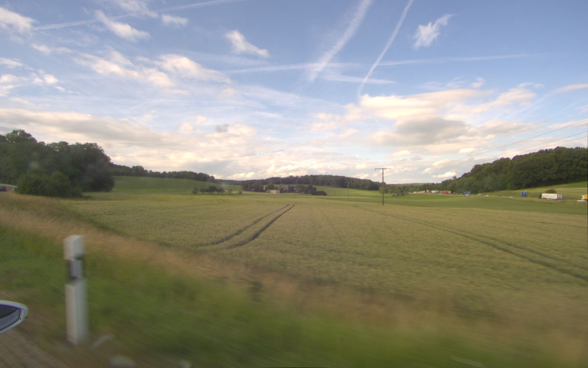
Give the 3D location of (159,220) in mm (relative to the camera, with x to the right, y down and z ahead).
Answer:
(-14767, 3280, 32892)

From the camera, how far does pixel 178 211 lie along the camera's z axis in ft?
151

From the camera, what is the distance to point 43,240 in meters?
8.54

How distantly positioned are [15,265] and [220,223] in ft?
85.7

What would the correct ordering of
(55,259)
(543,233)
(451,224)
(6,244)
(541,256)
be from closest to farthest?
(55,259) < (6,244) < (541,256) < (543,233) < (451,224)

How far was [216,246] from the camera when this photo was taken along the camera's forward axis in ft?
69.7

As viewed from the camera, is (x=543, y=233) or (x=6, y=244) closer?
(x=6, y=244)

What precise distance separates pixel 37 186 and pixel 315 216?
6448 cm

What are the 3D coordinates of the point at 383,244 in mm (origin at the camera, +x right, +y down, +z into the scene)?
(6993, 4132, 23528)

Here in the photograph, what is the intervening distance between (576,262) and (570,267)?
5.99ft

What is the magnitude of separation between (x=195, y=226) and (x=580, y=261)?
98.1 ft

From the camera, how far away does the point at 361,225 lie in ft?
114

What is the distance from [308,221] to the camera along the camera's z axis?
122 ft

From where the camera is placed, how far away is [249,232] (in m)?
26.4

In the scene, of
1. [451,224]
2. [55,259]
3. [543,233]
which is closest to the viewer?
[55,259]

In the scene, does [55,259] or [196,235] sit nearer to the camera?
[55,259]

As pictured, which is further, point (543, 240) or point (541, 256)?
point (543, 240)

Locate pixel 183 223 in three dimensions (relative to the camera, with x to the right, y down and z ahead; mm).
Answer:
(-11788, 3404, 31914)

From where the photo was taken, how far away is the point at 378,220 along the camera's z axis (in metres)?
41.8

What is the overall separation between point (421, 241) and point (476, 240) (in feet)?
21.4

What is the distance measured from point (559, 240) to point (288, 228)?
24.7 metres

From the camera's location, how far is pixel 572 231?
33.8m

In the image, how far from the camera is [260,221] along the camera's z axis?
35.3 meters
